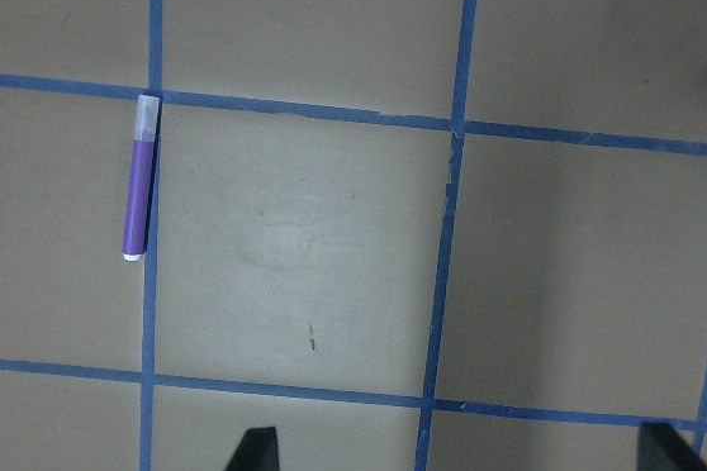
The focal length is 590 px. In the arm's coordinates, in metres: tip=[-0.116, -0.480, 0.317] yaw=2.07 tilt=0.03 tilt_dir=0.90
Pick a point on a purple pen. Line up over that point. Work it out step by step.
Purple pen: at (133, 246)
Spot straight below the gripper: (422, 241)
Error right in the image ~ -0.233 m
Error up in the image ~ 0.003 m
Image right, in the arm's axes = (cos(yaw), sin(yaw)) = (cos(2.07), sin(2.07)) = (-0.479, 0.878)
Image up, in the arm's axes = (-sin(yaw), cos(yaw)) = (-0.878, -0.479)
Move = error right * image right + error up * image up = -0.233 * (-0.479, 0.878) + 0.003 * (-0.878, -0.479) = (0.109, -0.206) m
New position = tip + move = (-0.116, -0.480) + (0.109, -0.206) = (-0.007, -0.686) m
Length of the move = sqrt(0.109**2 + (-0.206)**2) = 0.233 m
Lined up before the move (within 0.02 m)? 0.233 >= 0.02, so no
